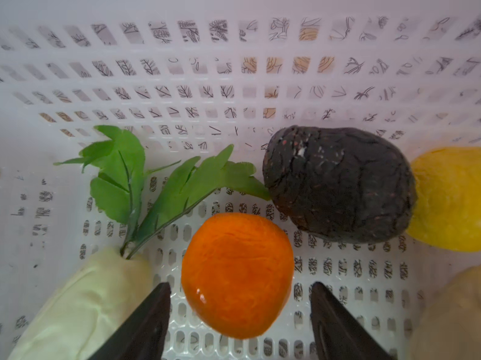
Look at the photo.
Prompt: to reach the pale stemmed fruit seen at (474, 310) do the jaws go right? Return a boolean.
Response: True

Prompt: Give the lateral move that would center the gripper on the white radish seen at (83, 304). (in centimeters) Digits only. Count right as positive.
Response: -8

